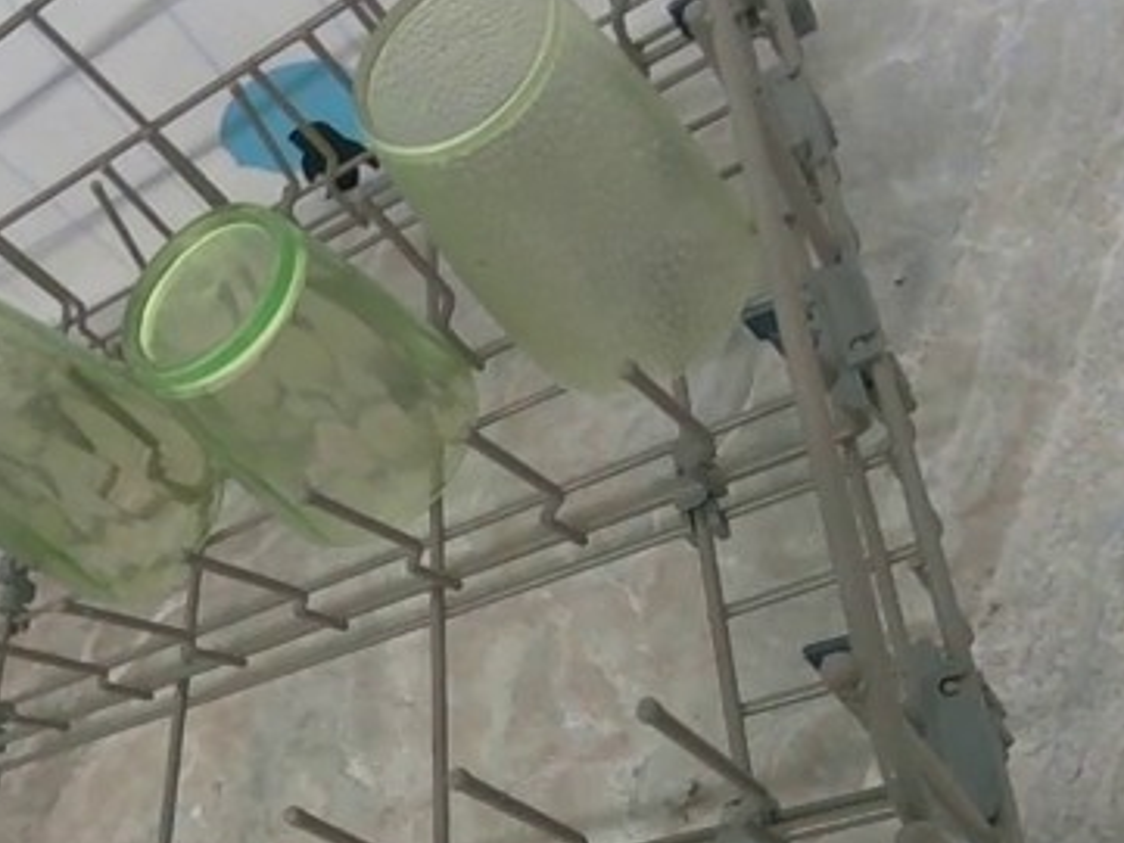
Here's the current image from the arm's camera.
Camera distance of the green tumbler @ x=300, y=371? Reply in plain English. Along the camera's viewing axis, the green tumbler @ x=300, y=371 is 349mm out.
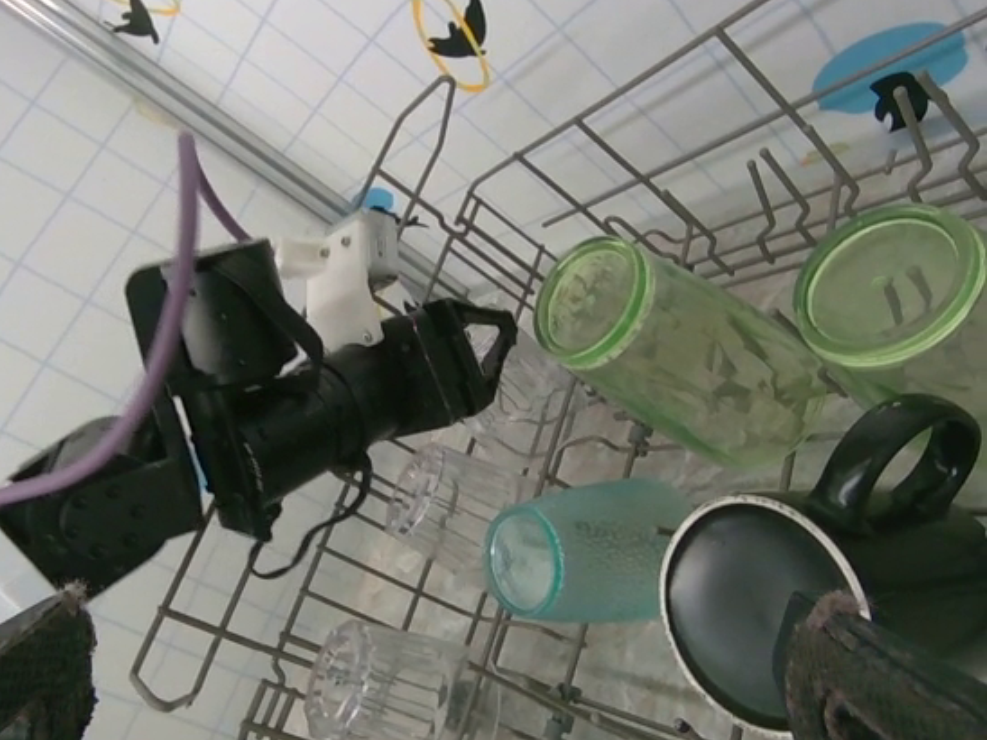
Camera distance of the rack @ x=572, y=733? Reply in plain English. Along the camera's viewing axis, the rack @ x=572, y=733 is 419mm out.
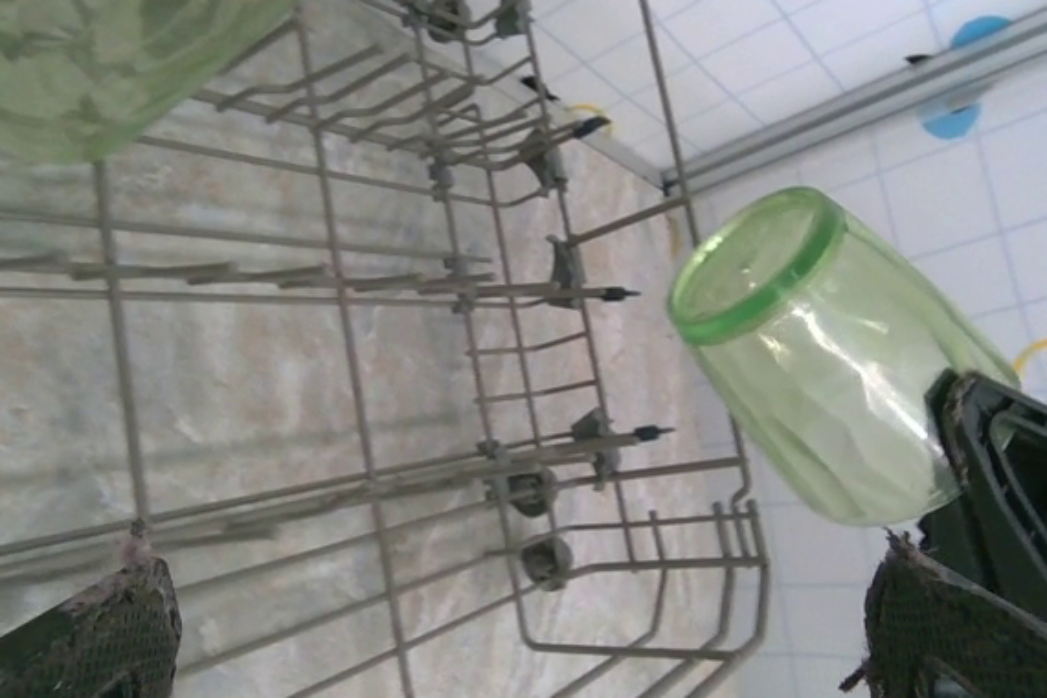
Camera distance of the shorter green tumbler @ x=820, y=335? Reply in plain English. Along the camera's viewing axis, the shorter green tumbler @ x=820, y=335 is 209mm out.
